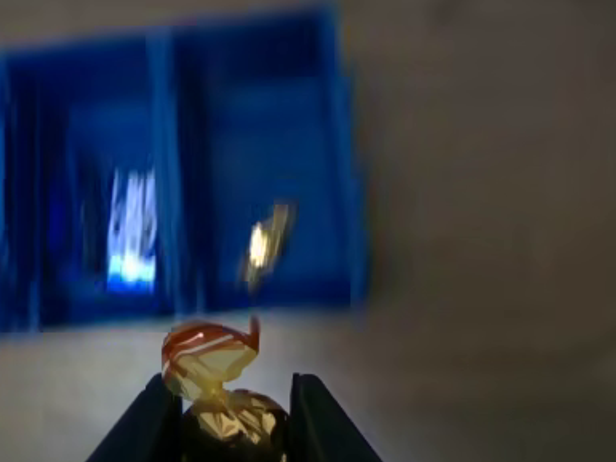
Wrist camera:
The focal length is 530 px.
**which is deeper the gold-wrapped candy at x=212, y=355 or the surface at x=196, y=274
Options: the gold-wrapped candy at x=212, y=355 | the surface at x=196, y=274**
the surface at x=196, y=274

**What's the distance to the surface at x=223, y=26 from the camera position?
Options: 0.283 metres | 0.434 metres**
0.283 metres

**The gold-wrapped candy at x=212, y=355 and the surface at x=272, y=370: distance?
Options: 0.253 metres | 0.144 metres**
0.253 metres

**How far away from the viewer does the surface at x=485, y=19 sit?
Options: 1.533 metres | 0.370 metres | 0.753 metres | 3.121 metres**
0.370 metres

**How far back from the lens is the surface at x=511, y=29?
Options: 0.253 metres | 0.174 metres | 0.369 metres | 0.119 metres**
0.369 metres

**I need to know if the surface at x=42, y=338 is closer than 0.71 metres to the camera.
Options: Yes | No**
Yes

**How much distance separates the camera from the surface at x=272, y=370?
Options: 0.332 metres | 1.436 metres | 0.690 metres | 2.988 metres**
0.332 metres

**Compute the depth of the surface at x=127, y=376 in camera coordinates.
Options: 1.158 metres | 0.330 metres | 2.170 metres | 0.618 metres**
0.330 metres

